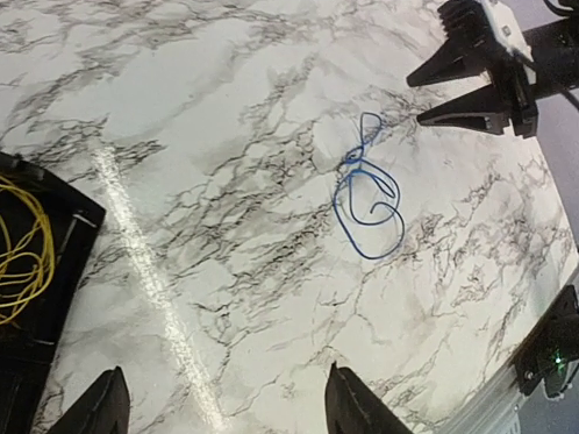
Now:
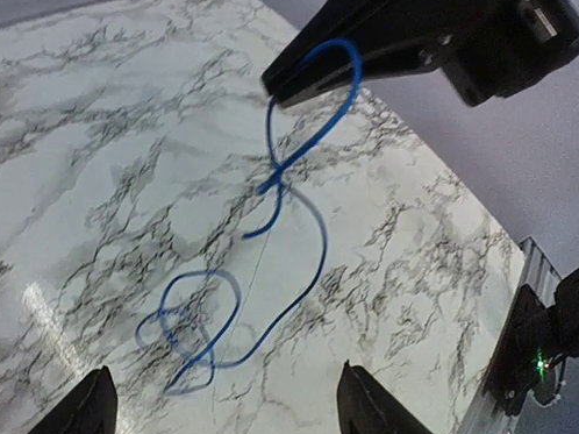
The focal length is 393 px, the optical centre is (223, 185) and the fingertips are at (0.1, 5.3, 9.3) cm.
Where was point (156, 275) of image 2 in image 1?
[295, 181]
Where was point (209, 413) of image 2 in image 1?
[311, 313]
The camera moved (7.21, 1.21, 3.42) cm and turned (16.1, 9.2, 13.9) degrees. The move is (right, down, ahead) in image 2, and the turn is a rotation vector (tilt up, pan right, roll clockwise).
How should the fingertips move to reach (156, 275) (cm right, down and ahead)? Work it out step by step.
In image 1: (295, 181)
Lens distortion: small
Corrected for the turn = (295, 181) rotated by (-16.1, -9.2, -13.9) degrees = (243, 282)
Parallax in x = 243 − 156 = 87 px
Pixels from centre = 243 − 223 = 20 px
Depth = (focal length × move right − pixels from centre × move ahead) / parallax = (393 × 7.21 − 20 × 3.42) / 87 = (2833.53 − 68.4) / 87 = 2765.13 / 87 = 31.8 cm
Right of the camera ≈ -5.5 cm
Down from the camera ≈ 7.4 cm
Offset = (right, down, depth) − fingertips = (-5.5, 7.4, 31.8) − (0.1, 5.3, 9.3) = (-5.6, 2.1, 22.5) cm
Would the fingertips close on that exact spot? no
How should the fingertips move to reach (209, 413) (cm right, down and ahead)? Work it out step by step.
In image 1: (311, 313)
Lens distortion: too large to triangulate
Depth ≈ 25.9 cm
Right of the camera ≈ -1.0 cm
Down from the camera ≈ 16.9 cm
Offset = (right, down, depth) − fingertips = (-1.0, 16.9, 25.9) − (0.1, 5.3, 9.3) = (-1.1, 11.6, 16.6) cm
Would the fingertips close on that exact spot? no
